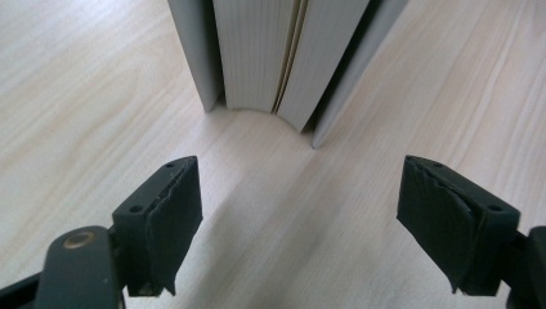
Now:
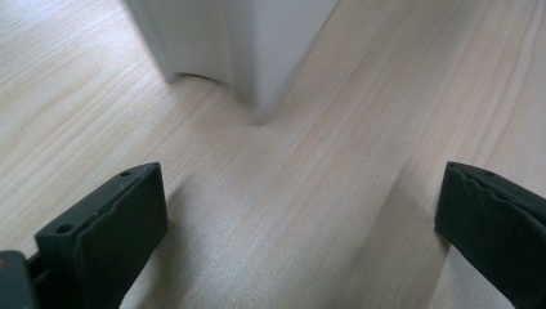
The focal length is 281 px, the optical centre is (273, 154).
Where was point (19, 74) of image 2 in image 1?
[64, 96]
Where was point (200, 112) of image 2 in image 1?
[224, 138]
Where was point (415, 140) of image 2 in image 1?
[393, 168]
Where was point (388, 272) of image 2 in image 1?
[365, 269]
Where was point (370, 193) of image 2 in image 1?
[356, 210]
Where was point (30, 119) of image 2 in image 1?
[80, 140]
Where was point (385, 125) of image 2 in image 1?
[372, 154]
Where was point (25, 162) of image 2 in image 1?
[83, 180]
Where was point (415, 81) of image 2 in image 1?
[398, 116]
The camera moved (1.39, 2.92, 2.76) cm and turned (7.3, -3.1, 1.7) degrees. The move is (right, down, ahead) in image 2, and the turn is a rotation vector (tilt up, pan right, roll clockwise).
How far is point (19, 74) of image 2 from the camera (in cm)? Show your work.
Match in image 1: (64, 96)
Lens distortion: small
Without the rotation = (64, 96) rotated by (-7.3, 3.1, -1.7) degrees = (89, 140)
Disparity in x = 89 − 19 = 70 px
Pixels from centre = 89 − 273 = -184 px
Depth = (focal length × move right − pixels from centre × move ahead) / disparity = (281 × 1.39 − (-184) × 2.76) / 70 = (390.59 − (-507.84)) / 70 = 898.43 / 70 = 12.8 cm
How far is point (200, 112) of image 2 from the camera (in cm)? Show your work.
Match in image 1: (224, 138)
Lens distortion: small
Without the rotation = (224, 138) rotated by (-7.3, 3.1, -1.7) degrees = (240, 175)
Disparity in y = 175 − 112 = 63 px
Pixels from centre = 175 − 154 = 21 px
Depth = (focal length × move down − pixels from centre × move ahead) / disparity = (281 × 2.92 − 21 × 2.76) / 63 = (820.52 − 57.96) / 63 = 762.56 / 63 = 12.1 cm
